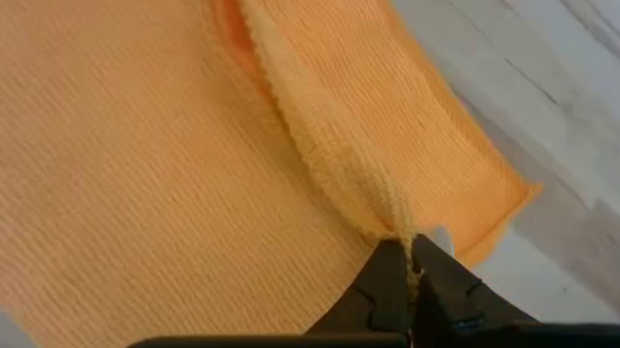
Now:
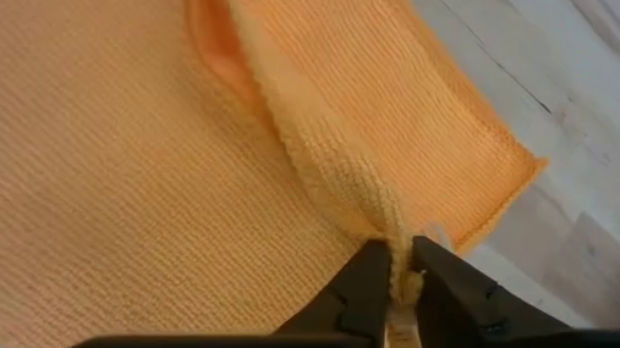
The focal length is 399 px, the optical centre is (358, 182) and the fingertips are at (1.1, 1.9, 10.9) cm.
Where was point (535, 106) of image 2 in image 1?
[541, 97]
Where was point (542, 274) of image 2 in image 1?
[569, 262]
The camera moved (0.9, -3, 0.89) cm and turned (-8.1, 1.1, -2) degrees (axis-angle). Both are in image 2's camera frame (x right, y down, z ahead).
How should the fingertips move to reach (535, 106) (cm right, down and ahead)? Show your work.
Same point in image 1: (541, 97)
Lens distortion: small
Corrected for the turn = (541, 97) rotated by (8.1, -1.1, 2) degrees = (543, 43)
Shift in y = 43 − 106 = -63 px
Pixels from centre = 43 − 182 = -139 px
Depth = (focal length × move down − pixels from centre × move ahead) ÷ shift = (399 × (-3) − (-139) × 0.89) ÷ (-63) = (-1197 − (-123.71)) ÷ (-63) = -1073.29 ÷ (-63) = 17.0 cm
Right of the camera = (x − centre x) × depth ÷ focal length = (535 − 358) × 17.0 ÷ 399 = 7.5 cm
Down from the camera = (y − centre y) × depth ÷ focal length = (106 − 182) × 17.0 ÷ 399 = -3.2 cm
Offset = (right, down, depth) − fingertips = (7.5, -3.2, 17.0) − (1.1, 1.9, 10.9) = (6.4, -5.1, 6.1) cm
Would closing now pinch that exact spot? no
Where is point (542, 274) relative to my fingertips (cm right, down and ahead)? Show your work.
Same point in image 1: (569, 262)
Lens distortion: small
Corrected for the turn = (569, 262) rotated by (8.1, -1.1, 2) degrees = (554, 211)
Shift in y = 211 − 274 = -63 px
Pixels from centre = 211 − 182 = 29 px
Depth = (focal length × move down − pixels from centre × move ahead) ÷ shift = (399 × (-3) − 29 × 0.89) ÷ (-63) = (-1197 − 25.81) ÷ (-63) = -1222.81 ÷ (-63) = 19.4 cm
Right of the camera = (x − centre x) × depth ÷ focal length = (542 − 358) × 19.4 ÷ 399 = 8.9 cm
Down from the camera = (y − centre y) × depth ÷ focal length = (274 − 182) × 19.4 ÷ 399 = 4.5 cm
Offset = (right, down, depth) − fingertips = (8.9, 4.5, 19.4) − (1.1, 1.9, 10.9) = (7.8, 2.6, 8.5) cm
Would closing now pinch that exact spot? no
